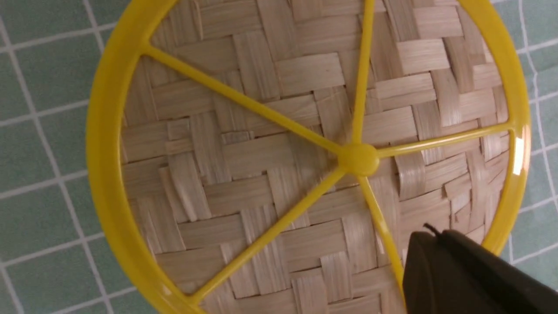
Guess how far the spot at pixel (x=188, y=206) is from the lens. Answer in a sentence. I'd estimate 6.8 in.
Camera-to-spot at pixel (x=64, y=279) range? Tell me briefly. Close to 9.3 in.
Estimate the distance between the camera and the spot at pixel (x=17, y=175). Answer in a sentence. The depth is 8.8 in.
